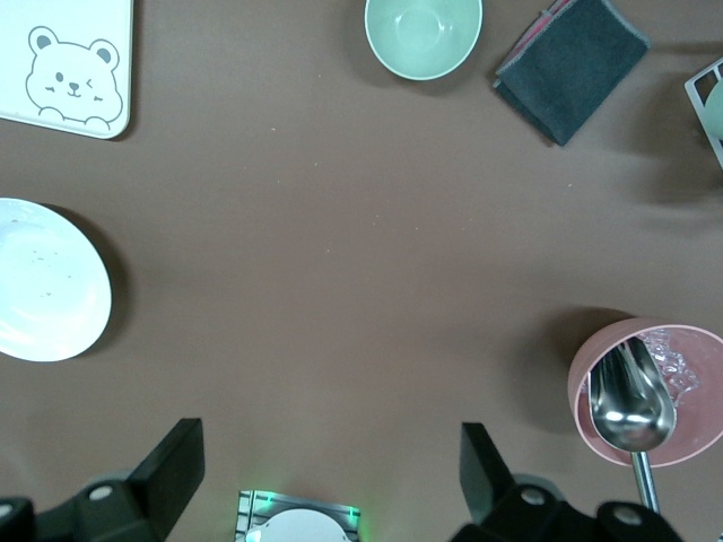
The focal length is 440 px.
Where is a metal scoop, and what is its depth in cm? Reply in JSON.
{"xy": [630, 403], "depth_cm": 55.3}
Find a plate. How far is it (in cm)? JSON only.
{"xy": [53, 276], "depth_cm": 58.9}
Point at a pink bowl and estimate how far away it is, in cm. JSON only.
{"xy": [698, 428], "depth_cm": 56.6}
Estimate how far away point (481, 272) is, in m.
0.581
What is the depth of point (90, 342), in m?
0.583
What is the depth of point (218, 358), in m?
0.628
